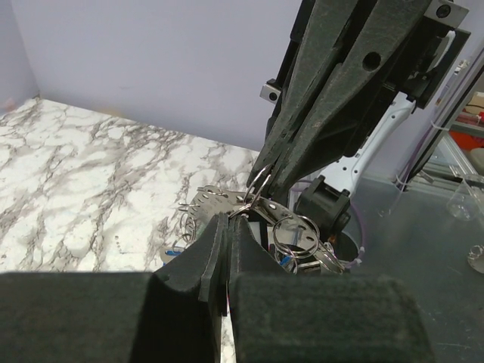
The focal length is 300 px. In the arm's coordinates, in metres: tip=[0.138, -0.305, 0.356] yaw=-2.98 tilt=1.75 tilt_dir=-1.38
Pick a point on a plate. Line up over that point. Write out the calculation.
Plate: pixel (215, 198)
Spot straight below the gripper: below the image
Error right in the image: about -0.009 m
Error up in the image: about 0.019 m
Image right, in the arm's axes = (cos(yaw), sin(yaw)) = (cos(-2.98), sin(-2.98)) = (-0.987, -0.161)
Image up, in the arm's axes = (-sin(yaw), cos(yaw)) = (0.161, -0.987)
Move = error right * image right + error up * image up = -0.009 * (-0.987, -0.161) + 0.019 * (0.161, -0.987) = (0.012, -0.017) m
Target = tip + move = (0.138, -0.305) + (0.012, -0.017) = (0.150, -0.322) m
Distance to move = sqrt(0.012^2 + (-0.017)^2) = 0.021 m
Lined up before the move (within 0.02 m)? 0.021 >= 0.02, so no
